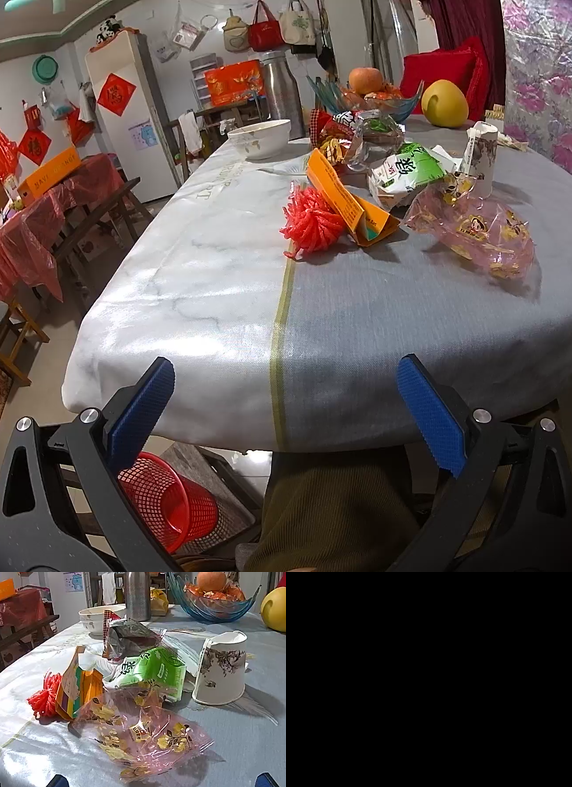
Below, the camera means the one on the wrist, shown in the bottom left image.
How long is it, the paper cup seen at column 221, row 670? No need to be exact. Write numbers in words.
nine centimetres
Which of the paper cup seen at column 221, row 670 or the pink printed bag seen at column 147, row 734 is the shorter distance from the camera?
the pink printed bag
